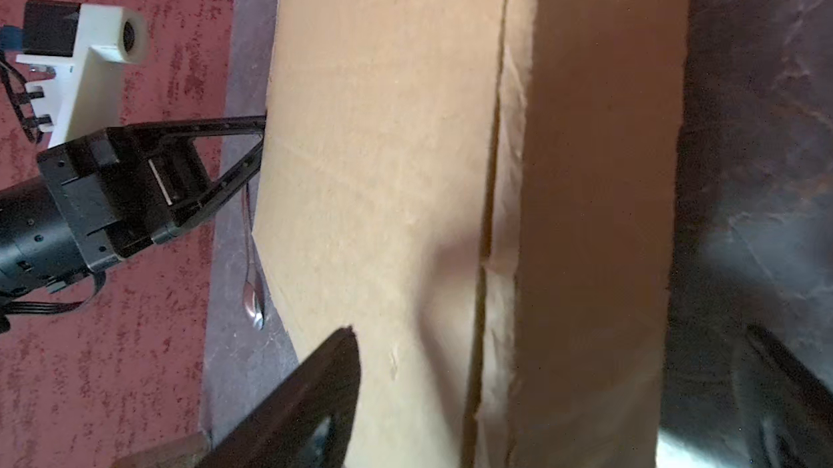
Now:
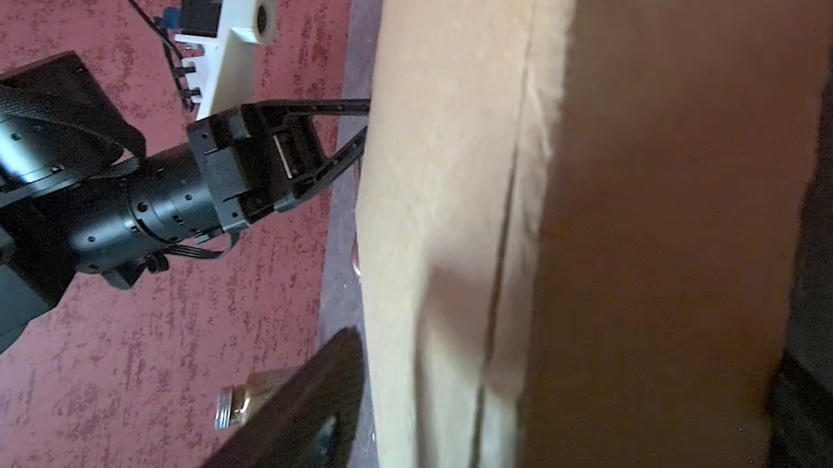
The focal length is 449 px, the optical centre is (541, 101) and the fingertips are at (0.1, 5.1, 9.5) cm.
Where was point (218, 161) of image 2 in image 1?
[79, 191]
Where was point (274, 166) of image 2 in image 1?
[150, 193]
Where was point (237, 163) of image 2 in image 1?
[104, 191]
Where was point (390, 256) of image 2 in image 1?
[334, 247]
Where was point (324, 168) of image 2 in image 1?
[211, 191]
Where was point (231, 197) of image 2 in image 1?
[97, 230]
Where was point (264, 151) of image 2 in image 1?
[137, 177]
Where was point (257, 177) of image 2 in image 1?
[130, 206]
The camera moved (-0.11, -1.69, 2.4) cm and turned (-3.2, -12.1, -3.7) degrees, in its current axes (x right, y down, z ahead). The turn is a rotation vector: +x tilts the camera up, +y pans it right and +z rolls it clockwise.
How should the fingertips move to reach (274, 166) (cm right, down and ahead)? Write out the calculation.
Same point in image 1: (150, 193)
Lens distortion: small
With the camera's turn undone = (150, 193) rotated by (3.2, 12.1, 3.7) degrees = (291, 137)
Disparity in y = 137 - 166 = -29 px
Pixels from centre = 137 - 101 = 36 px
Depth = (focal length · move down - pixels from centre · move ahead) / disparity = (449 · (-1.69) - 36 · 2.4) / (-29) = (-758.81 - 86.4) / (-29) = -845.21 / (-29) = 29.1 cm
Right of the camera ≈ -17.3 cm
Down from the camera ≈ 4.0 cm
Offset = (right, down, depth) - fingertips = (-17.3, 4.0, 29.1) - (0.1, 5.1, 9.5) = (-17.4, -1.1, 19.6) cm
Between the fingers? no
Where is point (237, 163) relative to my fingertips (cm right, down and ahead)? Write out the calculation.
Same point in image 1: (104, 191)
Lens distortion: small
With the camera's turn undone = (104, 191) rotated by (3.2, 12.1, 3.7) degrees = (258, 132)
Disparity in y = 132 - 163 = -31 px
Pixels from centre = 132 - 101 = 31 px
Depth = (focal length · move down - pixels from centre · move ahead) / disparity = (449 · (-1.69) - 31 · 2.4) / (-31) = (-758.81 - 74.4) / (-31) = -833.21 / (-31) = 26.9 cm
Right of the camera ≈ -18.2 cm
Down from the camera ≈ 3.5 cm
Offset = (right, down, depth) - fingertips = (-18.2, 3.5, 26.9) - (0.1, 5.1, 9.5) = (-18.3, -1.6, 17.4) cm
Between the fingers? no
